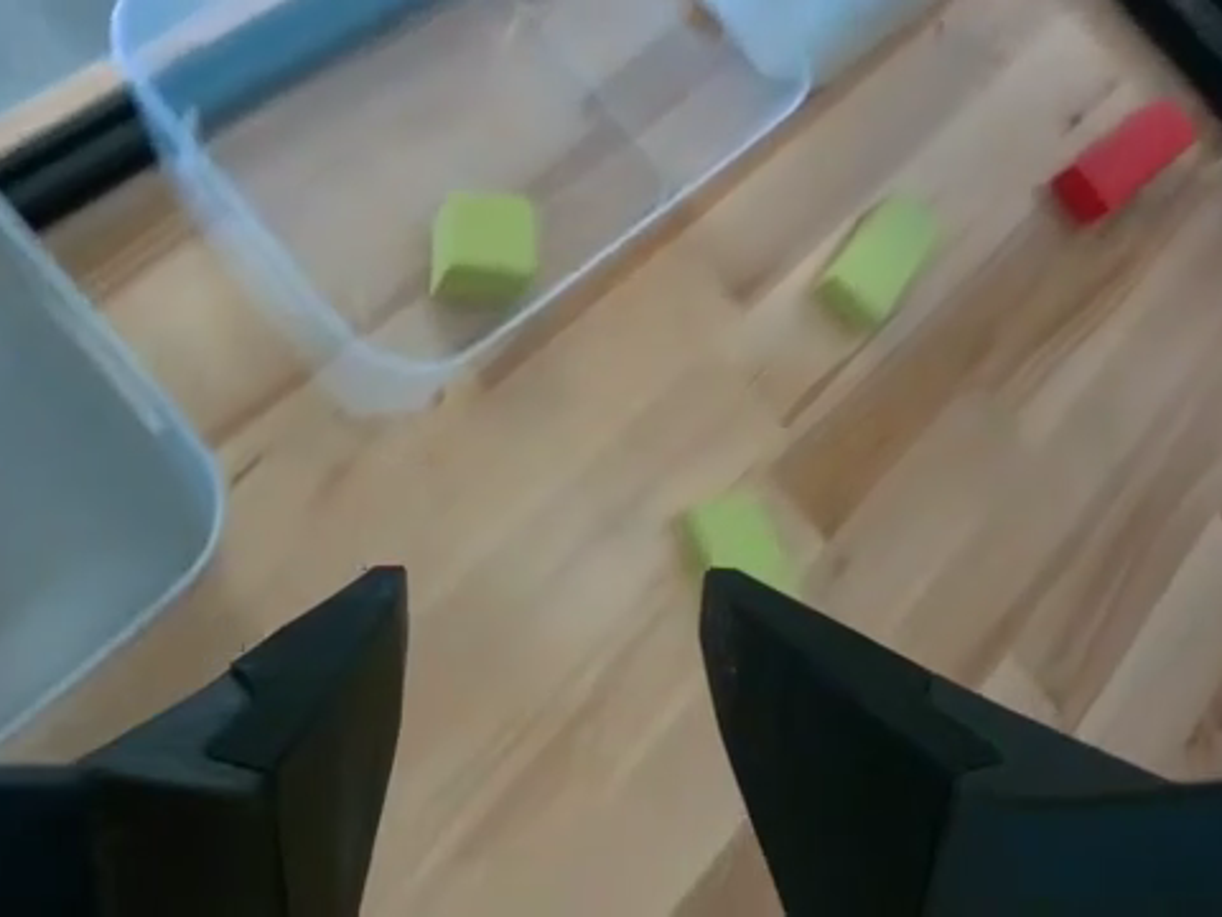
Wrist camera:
If you counted objects on each side of the photo's vertical midline, which side's count, left or right, would include the yellow-green block at 887,250?

right

Sweeping your eyes right to left across the picture, which one do you see second, the small yellow-green cube at 484,227 or the yellow-green block at 887,250?

the small yellow-green cube

